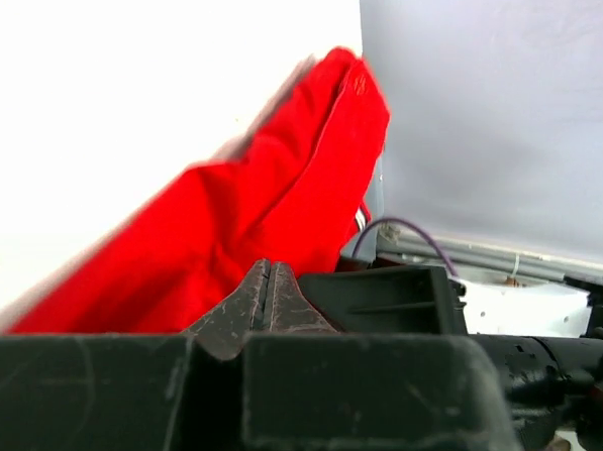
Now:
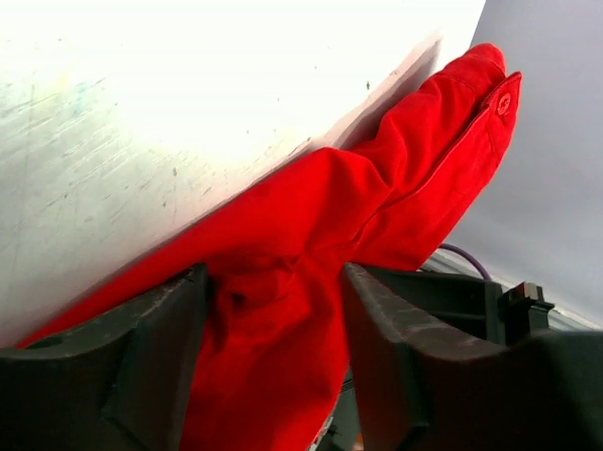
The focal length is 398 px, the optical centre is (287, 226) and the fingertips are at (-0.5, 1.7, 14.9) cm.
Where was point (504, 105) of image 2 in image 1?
[360, 85]
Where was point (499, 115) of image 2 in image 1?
[359, 95]
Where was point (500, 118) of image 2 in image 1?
[363, 97]
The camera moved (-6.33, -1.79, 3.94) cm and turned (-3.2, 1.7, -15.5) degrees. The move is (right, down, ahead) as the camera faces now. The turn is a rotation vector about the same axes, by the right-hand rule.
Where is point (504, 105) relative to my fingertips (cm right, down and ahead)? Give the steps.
Match in image 1: (360, 85)
Lens distortion: small
With the camera's turn undone = (360, 85) rotated by (3.2, -1.7, 15.5) degrees = (388, 84)
Parallax in x = 388 − 504 = -116 px
Pixels from centre = 388 − 287 = 101 px
Depth = (focal length × move right − pixels from centre × move ahead) / parallax = (398 × (-6.33) − 101 × 3.94) / (-116) = (-2519.34 − 397.94) / (-116) = -2917.28 / (-116) = 25.1 cm
Right of the camera ≈ 13.8 cm
Down from the camera ≈ -7.8 cm
From the fingertips = (right, down, depth) − fingertips = (13.8, -7.8, 25.1) − (-0.5, 1.7, 14.9) = (14.3, -9.5, 10.2) cm
Between the fingers? no
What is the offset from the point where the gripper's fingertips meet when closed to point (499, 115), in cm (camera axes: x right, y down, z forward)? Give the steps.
Match in image 1: (359, 95)
Lens distortion: small
With the camera's turn undone = (359, 95) rotated by (3.2, -1.7, 15.5) degrees = (384, 94)
Parallax in x = 384 − 499 = -115 px
Pixels from centre = 384 − 287 = 97 px
Depth = (focal length × move right − pixels from centre × move ahead) / parallax = (398 × (-6.33) − 97 × 3.94) / (-115) = (-2519.34 − 382.18) / (-115) = -2901.52 / (-115) = 25.2 cm
Right of the camera ≈ 13.6 cm
Down from the camera ≈ -7.1 cm
From the fingertips = (right, down, depth) − fingertips = (13.6, -7.1, 25.2) − (-0.5, 1.7, 14.9) = (14.1, -8.8, 10.3) cm
Between the fingers? no
